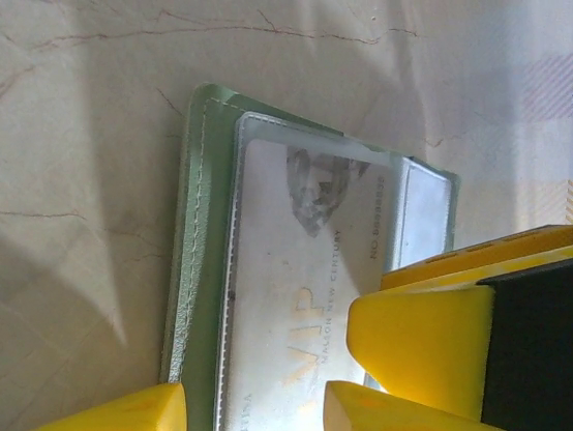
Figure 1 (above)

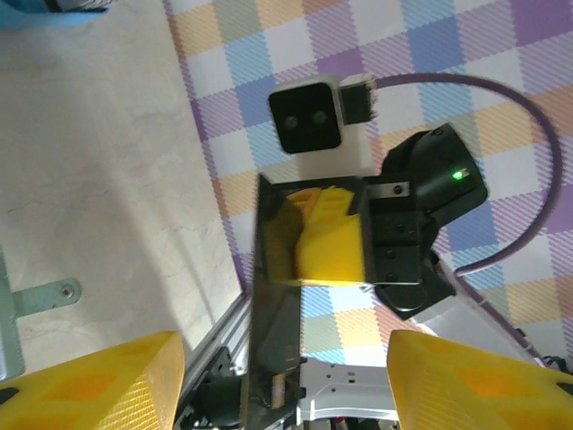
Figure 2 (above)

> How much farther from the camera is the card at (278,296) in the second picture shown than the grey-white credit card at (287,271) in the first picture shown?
1.3 inches
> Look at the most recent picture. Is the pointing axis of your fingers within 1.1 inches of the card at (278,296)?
yep
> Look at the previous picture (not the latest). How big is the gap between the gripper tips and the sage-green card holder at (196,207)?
~1.8 inches
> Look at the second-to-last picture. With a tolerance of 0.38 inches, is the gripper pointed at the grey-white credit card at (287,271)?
nope
